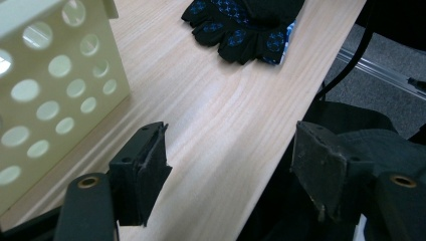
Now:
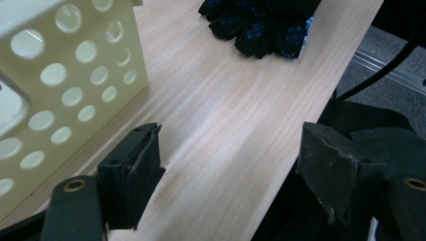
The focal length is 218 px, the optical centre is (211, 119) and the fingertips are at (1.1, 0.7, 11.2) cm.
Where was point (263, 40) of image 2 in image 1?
[245, 47]
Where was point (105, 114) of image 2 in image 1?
[86, 125]
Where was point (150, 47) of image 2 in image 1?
[132, 55]
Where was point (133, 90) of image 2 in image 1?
[114, 100]
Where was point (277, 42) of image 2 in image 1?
[259, 49]
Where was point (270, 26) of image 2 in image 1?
[252, 33]
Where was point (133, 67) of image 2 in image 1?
[112, 78]
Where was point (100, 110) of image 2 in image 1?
[81, 121]
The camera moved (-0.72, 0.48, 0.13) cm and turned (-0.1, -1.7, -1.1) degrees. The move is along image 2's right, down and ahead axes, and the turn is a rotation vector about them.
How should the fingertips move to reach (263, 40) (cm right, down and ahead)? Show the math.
In image 1: (245, 47)
Lens distortion: small
With the camera's turn undone = (245, 47) rotated by (0.1, 1.7, 1.1) degrees = (253, 47)
Disparity in x = 253 − 263 = -10 px
Pixels from centre = 253 − 211 = 42 px
Depth = (focal length × move right − pixels from centre × move ahead) ÷ disparity = (218 × (-0.72) − 42 × 0.13) ÷ (-10) = (-156.96 − 5.46) ÷ (-10) = -162.42 ÷ (-10) = 16.2 cm
Right of the camera = (x − centre x) × depth ÷ focal length = (263 − 211) × 16.2 ÷ 218 = 3.9 cm
Down from the camera = (y − centre y) × depth ÷ focal length = (40 − 119) × 16.2 ÷ 218 = -5.9 cm
Offset = (right, down, depth) − fingertips = (3.9, -5.9, 16.2) − (1.1, 0.7, 11.2) = (2.8, -6.6, 5.0) cm
If I closed now, would that point be between the fingertips? no
